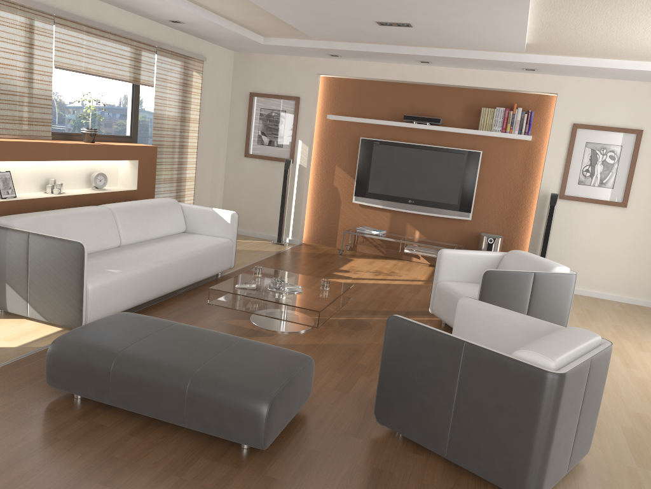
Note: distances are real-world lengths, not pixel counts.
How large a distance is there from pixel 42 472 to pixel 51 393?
2.43ft

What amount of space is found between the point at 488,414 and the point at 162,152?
5.10 meters

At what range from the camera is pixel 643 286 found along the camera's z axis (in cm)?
659

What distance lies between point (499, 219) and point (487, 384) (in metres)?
4.97

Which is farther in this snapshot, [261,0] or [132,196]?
[132,196]

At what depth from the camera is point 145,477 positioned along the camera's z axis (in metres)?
2.44

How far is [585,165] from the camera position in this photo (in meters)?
6.59

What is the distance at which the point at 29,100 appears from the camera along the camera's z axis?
15.3ft

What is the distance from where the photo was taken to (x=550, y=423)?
241 centimetres

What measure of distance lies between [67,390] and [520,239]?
5.77 meters

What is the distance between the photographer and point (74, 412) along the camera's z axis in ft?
9.48

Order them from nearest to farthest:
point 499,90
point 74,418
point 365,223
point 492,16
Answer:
1. point 74,418
2. point 492,16
3. point 499,90
4. point 365,223

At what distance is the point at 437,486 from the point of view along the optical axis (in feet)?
8.57

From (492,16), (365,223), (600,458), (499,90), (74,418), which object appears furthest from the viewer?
(365,223)

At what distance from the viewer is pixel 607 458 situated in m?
3.04

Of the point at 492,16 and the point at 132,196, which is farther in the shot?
the point at 132,196

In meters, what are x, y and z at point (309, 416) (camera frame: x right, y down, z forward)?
(-0.09, 0.95, 3.13)

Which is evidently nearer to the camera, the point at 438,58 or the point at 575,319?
the point at 575,319

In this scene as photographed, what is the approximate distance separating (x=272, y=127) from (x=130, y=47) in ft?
7.92

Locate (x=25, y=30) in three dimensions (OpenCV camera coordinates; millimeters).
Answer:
(-2398, -1708, 4502)

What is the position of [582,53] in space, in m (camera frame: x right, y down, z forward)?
(2.51, -1.86, 5.50)

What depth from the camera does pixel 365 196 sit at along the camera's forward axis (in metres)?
7.63

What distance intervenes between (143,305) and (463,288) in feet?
8.78
